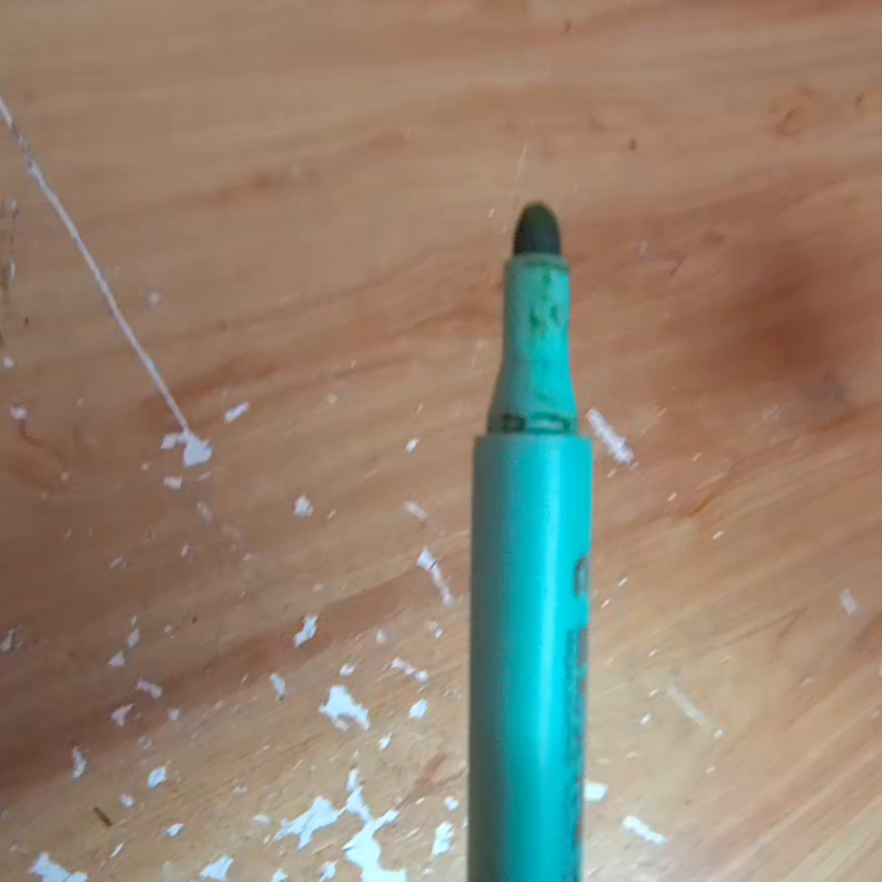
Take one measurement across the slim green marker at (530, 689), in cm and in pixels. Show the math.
True size ≈ 1.4 cm
Edge pixels: (470, 688), (584, 690)
Size in pixels = sqrt((584 - 470)^2 + (690 - 688)^2) = 114 px
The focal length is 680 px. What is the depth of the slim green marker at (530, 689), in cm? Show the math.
Depth = focal length * true size / size in pixels = 680 * 1.4 / 114 = 8.4 cm
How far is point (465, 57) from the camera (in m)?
0.344
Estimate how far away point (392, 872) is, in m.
0.240
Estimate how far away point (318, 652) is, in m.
0.252
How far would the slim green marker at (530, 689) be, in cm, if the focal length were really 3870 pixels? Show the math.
Depth = focal length * true size / size in pixels = 3870 * 1.4 / 114 = 47.5 cm
